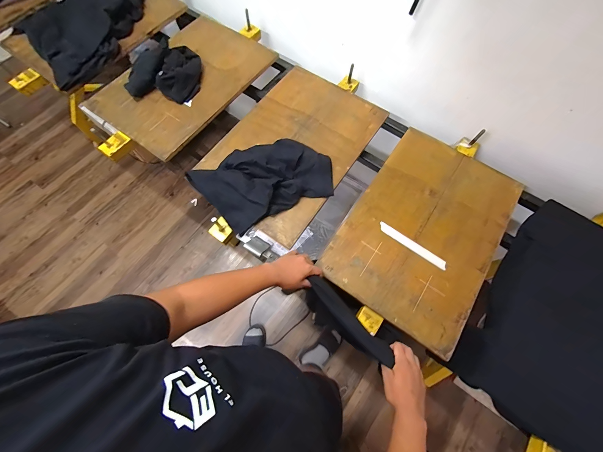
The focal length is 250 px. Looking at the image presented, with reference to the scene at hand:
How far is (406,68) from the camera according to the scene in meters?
0.918

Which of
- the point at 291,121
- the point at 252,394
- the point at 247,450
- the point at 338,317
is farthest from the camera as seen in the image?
the point at 291,121

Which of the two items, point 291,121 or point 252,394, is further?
point 291,121

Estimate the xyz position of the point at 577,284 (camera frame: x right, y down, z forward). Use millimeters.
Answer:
(719, 152, 660)

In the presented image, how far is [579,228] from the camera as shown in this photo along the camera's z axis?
0.681 metres

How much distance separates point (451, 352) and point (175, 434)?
64.6 centimetres

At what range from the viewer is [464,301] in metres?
0.660

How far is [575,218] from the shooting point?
0.702 m

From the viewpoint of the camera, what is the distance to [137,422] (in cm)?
19.0

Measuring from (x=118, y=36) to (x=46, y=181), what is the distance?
1277mm

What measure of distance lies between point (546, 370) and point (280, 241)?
2.478ft

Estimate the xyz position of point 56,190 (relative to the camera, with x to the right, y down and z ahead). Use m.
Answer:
(-1.643, -0.240, 1.697)

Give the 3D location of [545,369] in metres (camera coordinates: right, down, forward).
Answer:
(0.618, 0.365, 0.642)

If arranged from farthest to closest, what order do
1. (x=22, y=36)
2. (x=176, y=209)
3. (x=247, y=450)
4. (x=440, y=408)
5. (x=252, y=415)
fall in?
1. (x=176, y=209)
2. (x=440, y=408)
3. (x=22, y=36)
4. (x=252, y=415)
5. (x=247, y=450)

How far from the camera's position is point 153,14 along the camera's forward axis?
1.053m

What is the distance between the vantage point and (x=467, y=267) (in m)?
0.696

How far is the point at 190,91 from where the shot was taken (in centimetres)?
89.2

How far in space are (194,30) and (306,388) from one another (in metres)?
1.339

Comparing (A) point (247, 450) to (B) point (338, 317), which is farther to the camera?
(B) point (338, 317)

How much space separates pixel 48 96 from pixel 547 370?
316.8cm

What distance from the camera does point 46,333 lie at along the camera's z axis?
217mm

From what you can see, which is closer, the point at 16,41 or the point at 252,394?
the point at 252,394

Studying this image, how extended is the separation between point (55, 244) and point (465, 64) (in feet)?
7.494
